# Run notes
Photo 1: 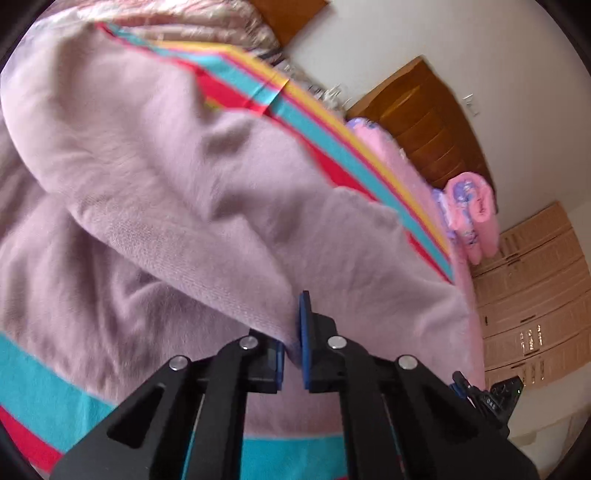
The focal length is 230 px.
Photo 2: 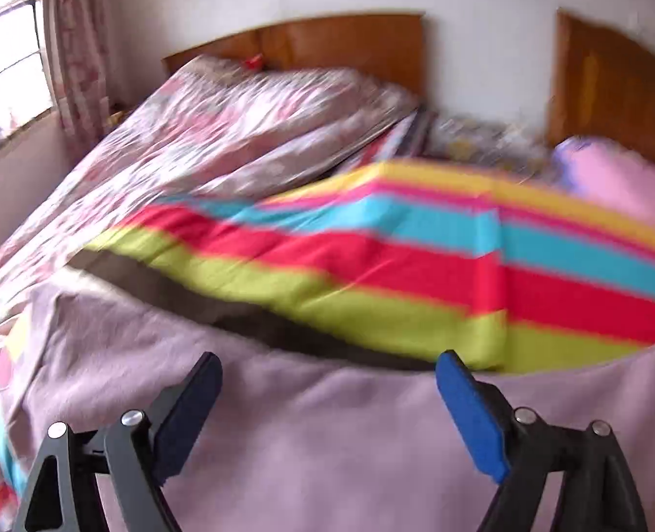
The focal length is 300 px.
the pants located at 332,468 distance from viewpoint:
12.9 centimeters
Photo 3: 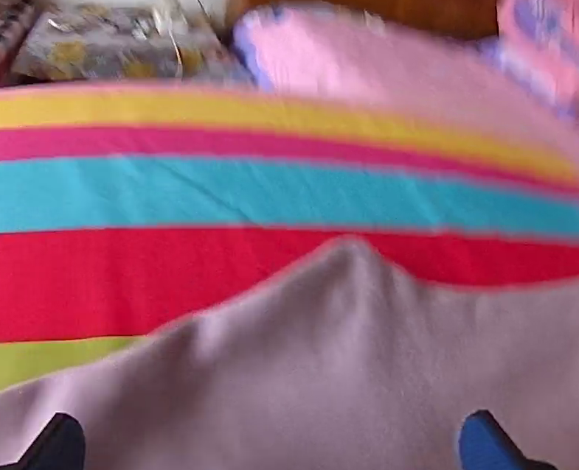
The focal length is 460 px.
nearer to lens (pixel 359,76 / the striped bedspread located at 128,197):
the striped bedspread located at 128,197
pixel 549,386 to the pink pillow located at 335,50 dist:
81.4 centimeters
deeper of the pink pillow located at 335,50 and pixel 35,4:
pixel 35,4
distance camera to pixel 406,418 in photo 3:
16.5 centimeters
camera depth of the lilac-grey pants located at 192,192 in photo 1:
13.2 centimeters
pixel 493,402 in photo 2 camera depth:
7.4 centimeters
